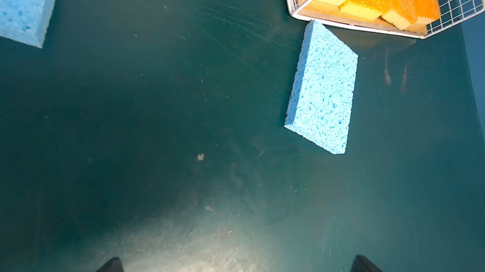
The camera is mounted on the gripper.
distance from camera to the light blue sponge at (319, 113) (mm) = 230
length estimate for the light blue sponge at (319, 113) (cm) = 12
